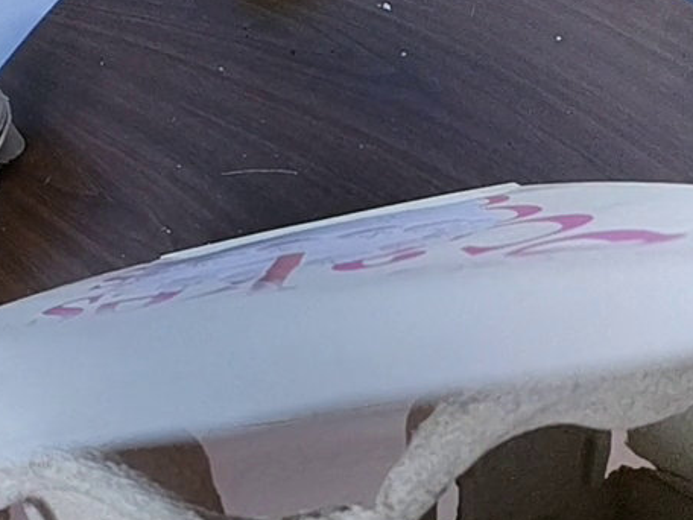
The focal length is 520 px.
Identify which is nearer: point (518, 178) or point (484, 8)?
point (518, 178)

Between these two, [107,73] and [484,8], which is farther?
[107,73]

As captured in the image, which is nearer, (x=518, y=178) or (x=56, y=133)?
(x=518, y=178)

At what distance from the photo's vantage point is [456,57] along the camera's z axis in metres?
0.360

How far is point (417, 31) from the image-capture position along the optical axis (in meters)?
0.373

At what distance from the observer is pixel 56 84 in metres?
0.420

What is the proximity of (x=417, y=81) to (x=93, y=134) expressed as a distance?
0.265 metres

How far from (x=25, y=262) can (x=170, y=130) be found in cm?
16.0

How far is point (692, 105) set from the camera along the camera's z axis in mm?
322

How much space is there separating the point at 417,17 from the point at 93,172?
285 millimetres

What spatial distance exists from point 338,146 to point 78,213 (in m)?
0.208

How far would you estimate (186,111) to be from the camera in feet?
1.245

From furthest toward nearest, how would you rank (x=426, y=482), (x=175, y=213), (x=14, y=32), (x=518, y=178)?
(x=14, y=32)
(x=175, y=213)
(x=518, y=178)
(x=426, y=482)

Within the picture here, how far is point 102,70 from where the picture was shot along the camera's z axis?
413mm

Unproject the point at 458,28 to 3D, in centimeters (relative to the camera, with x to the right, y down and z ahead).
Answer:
(8.7, -18.1, 36.9)

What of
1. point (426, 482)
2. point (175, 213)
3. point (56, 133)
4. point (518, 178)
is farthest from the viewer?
point (56, 133)

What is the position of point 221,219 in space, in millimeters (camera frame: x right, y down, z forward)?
(-85, -28, 343)

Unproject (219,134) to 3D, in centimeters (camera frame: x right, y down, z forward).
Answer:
(-9.3, -9.3, 36.7)

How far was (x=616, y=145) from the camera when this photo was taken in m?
0.321

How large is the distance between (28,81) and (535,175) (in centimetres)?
47.4

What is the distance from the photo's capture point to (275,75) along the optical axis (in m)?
0.377

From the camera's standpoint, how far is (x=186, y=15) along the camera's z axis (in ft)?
1.369

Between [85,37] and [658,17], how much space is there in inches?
20.74
